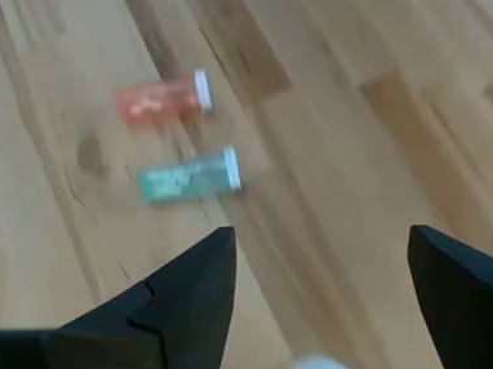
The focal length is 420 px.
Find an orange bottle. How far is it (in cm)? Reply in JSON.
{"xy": [156, 101], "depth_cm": 30.1}
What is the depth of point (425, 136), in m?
0.312
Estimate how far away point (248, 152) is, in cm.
29.4
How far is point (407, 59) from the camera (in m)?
0.335
